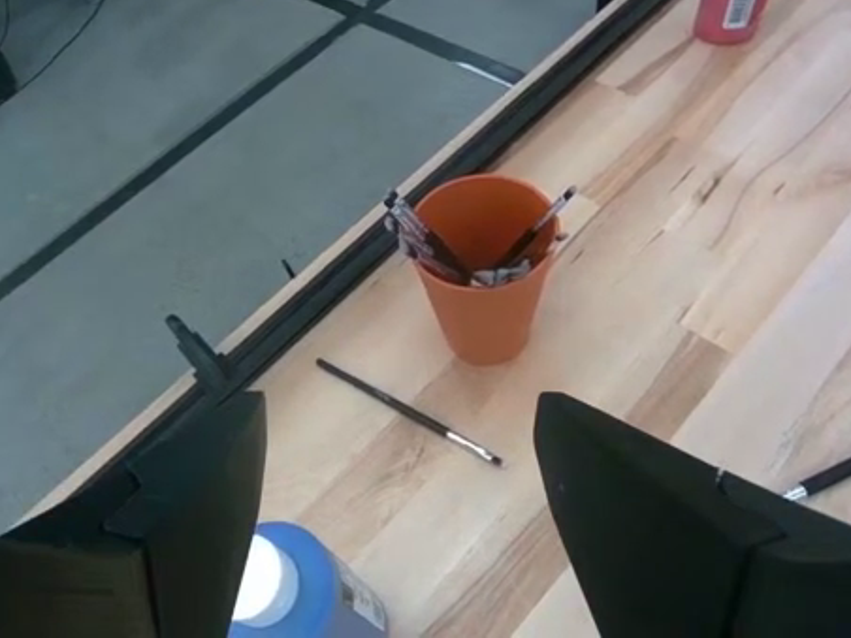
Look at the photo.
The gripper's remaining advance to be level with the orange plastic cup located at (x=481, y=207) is 26.4 cm.
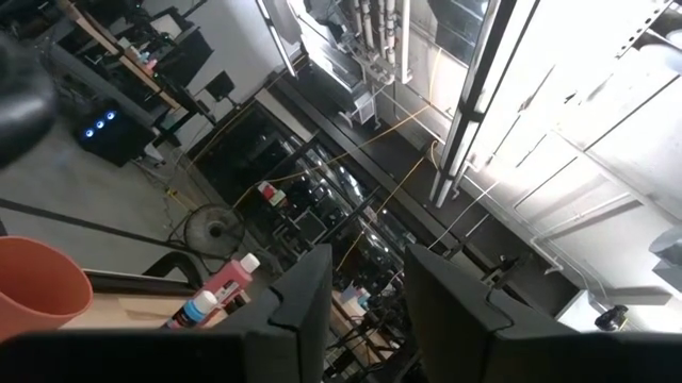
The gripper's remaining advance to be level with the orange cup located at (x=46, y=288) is 13.3 cm.
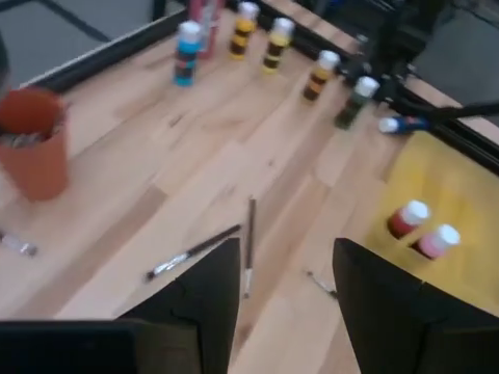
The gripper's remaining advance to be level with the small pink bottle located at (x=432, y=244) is 30.6 cm.
